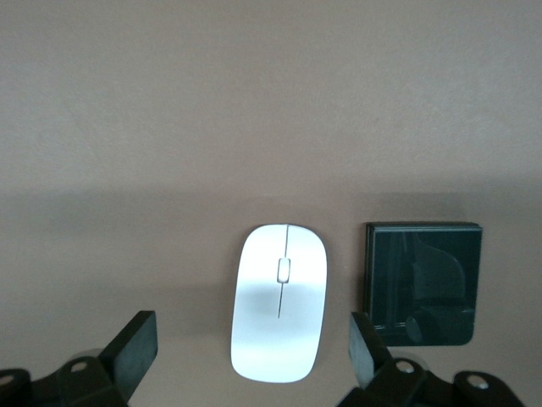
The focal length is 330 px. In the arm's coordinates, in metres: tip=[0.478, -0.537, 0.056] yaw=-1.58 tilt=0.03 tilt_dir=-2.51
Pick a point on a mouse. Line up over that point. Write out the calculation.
Mouse: pixel (283, 263)
Spot straight below the gripper: (255, 301)
Error right in the image ≈ 0.017 m
Error up in the image ≈ 0.023 m
Image right, in the arm's axes = (cos(yaw), sin(yaw)) = (cos(-1.58), sin(-1.58)) = (-0.009, -1.000)
Image up, in the arm's axes = (-sin(yaw), cos(yaw)) = (1.000, -0.009)
Move = error right * image right + error up * image up = 0.017 * (-0.009, -1.000) + 0.023 * (1.000, -0.009) = (0.023, -0.017) m
Goal = tip + move = (0.478, -0.537) + (0.023, -0.017) = (0.501, -0.554) m
Distance to move = sqrt(0.023^2 + (-0.017)^2) = 0.029 m
Lined up before the move (within 0.02 m)? 0.029 >= 0.02, so no
